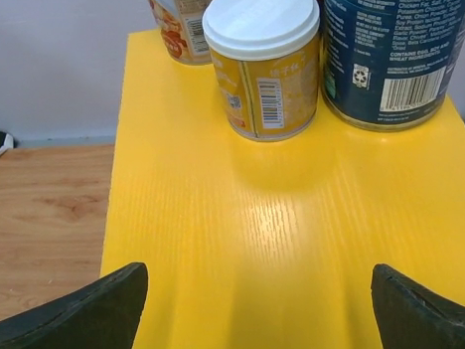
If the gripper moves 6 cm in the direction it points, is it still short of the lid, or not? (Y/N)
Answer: Y.
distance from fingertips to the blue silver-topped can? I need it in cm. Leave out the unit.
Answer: 14.2
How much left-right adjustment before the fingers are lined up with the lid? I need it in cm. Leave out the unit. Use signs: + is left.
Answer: 0.7
